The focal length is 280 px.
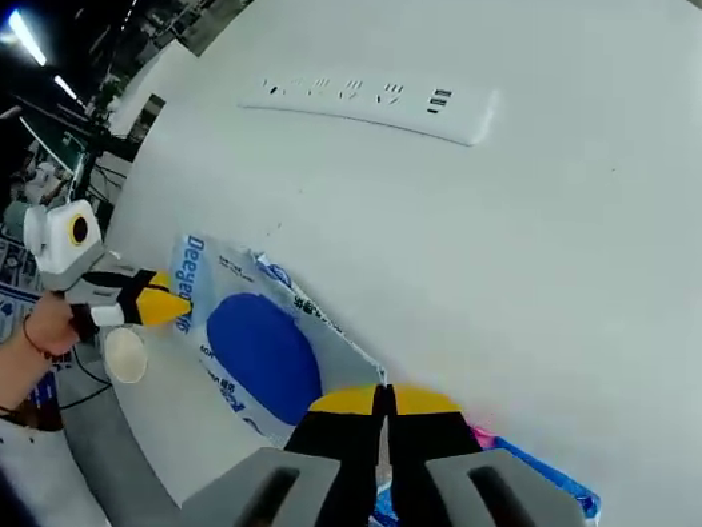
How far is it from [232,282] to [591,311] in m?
0.238

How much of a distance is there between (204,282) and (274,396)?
0.348 feet

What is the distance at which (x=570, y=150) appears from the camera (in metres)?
0.129

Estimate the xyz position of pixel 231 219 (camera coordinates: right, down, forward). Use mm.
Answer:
(-116, -42, 254)

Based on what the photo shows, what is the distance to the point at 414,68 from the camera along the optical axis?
19.6cm

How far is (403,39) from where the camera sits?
0.690 ft

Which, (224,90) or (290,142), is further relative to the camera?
(224,90)

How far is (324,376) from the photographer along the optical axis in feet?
0.534

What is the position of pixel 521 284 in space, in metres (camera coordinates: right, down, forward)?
(0.093, 0.012, 0.134)

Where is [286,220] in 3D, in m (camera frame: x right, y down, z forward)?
(-0.052, -0.034, 0.219)

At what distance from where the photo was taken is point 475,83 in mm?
168

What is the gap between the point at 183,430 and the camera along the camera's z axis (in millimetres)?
246

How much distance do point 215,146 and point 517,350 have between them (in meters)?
0.376

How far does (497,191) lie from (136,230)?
0.537 m

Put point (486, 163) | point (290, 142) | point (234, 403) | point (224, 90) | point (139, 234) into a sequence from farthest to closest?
1. point (139, 234)
2. point (224, 90)
3. point (290, 142)
4. point (234, 403)
5. point (486, 163)

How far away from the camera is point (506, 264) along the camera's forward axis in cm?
14.0

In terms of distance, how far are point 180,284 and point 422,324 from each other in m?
0.197

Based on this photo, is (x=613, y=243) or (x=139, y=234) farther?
(x=139, y=234)

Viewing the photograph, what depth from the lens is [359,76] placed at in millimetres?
221

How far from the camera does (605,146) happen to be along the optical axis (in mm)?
117

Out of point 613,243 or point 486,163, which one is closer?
point 613,243

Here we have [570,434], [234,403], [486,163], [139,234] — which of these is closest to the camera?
[570,434]

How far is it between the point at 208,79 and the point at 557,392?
0.656 metres
